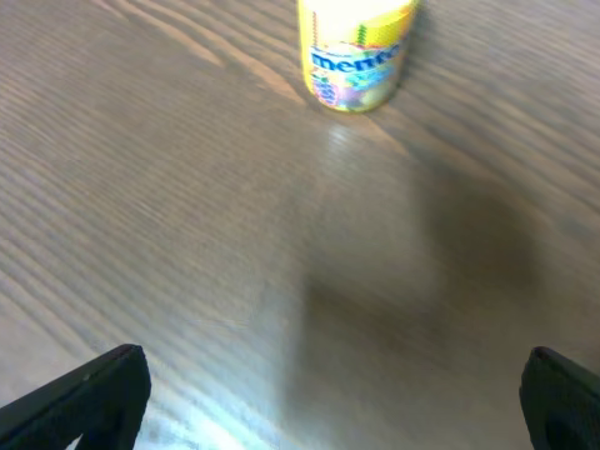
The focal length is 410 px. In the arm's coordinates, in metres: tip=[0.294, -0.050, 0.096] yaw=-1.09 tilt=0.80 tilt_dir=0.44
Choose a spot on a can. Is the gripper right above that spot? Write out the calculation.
Can: at (355, 30)
Where the gripper would land: (319, 368)
Offset right in the image ≈ 0.013 m
Offset up in the image ≈ 0.144 m
Image right, in the arm's axes = (cos(yaw), sin(yaw)) = (cos(-1.09), sin(-1.09)) = (0.462, -0.887)
Image up, in the arm's axes = (-sin(yaw), cos(yaw)) = (0.887, 0.462)
Move = offset right × image right + offset up × image up = 0.013 × (0.462, -0.887) + 0.144 × (0.887, 0.462) = (0.134, 0.055) m
Target = tip + move = (0.294, -0.050) + (0.134, 0.055) = (0.428, 0.005) m
Length of the move = √(0.134² + 0.055²) = 0.145 m
Lined up (within 0.02 m)? 0.145 ≥ 0.02, so no
